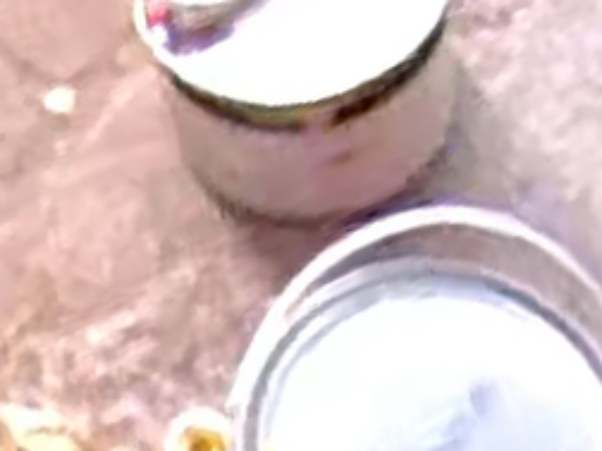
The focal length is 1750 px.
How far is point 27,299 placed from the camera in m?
0.89

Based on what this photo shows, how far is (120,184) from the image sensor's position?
3.055 ft

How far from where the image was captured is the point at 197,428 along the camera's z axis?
0.86m

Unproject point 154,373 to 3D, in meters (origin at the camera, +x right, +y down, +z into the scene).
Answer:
(-0.073, 0.074, 0.874)

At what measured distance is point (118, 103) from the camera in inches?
37.85

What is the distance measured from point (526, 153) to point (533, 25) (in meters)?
0.08

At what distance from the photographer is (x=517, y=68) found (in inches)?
38.27

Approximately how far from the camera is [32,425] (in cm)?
85.7

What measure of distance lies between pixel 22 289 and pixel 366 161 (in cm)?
18.7

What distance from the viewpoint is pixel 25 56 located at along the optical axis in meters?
0.97

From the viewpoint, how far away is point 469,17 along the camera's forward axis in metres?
0.98

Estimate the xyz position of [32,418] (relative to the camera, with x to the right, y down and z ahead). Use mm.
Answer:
(-132, 96, 859)

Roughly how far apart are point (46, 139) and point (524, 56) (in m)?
0.27

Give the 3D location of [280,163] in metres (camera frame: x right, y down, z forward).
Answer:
(-0.010, -0.030, 0.856)

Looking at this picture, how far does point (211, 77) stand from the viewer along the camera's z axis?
0.84 m
